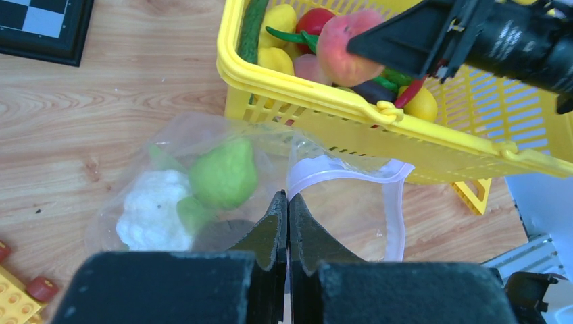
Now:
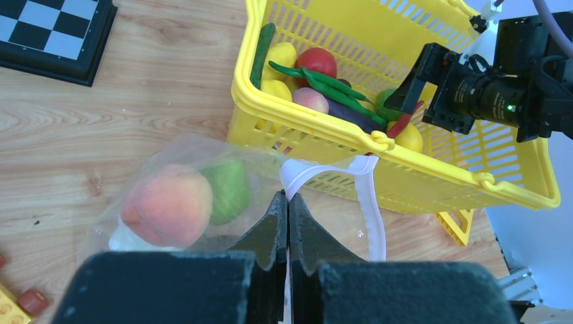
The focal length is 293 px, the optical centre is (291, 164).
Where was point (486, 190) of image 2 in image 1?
[507, 160]
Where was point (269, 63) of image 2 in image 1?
[266, 29]
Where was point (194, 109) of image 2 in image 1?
[190, 84]
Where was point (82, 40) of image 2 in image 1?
[62, 16]
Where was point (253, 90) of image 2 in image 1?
[241, 63]
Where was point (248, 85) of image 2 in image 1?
[234, 58]
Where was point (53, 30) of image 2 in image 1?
[29, 5]
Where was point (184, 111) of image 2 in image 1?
[179, 87]
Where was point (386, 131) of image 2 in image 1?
[396, 99]
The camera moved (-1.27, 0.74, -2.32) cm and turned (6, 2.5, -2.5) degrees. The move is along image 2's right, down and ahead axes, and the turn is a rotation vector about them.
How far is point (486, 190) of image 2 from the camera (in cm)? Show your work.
In image 1: (507, 160)
Lens distortion: small
Without the rotation = (507, 160) rotated by (-6, -2.5, 2.5) degrees = (488, 199)
Disparity in y = 199 - 190 = 9 px, too small to triangulate
Depth by eye ~ 33.4 cm
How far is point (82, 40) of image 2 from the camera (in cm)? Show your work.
In image 1: (62, 16)
Lens distortion: small
Without the rotation = (62, 16) rotated by (-6, -2.5, 2.5) degrees = (59, 39)
Disparity in x = 59 - 82 = -23 px
Pixels from centre = 59 - 291 = -232 px
Depth = (focal length * move right - pixels from centre * move ahead) / disparity = (293 * (-1.27) - (-232) * (-2.32)) / (-23) = (-372.11 - 538.24) / (-23) = -910.35 / (-23) = 39.6 cm
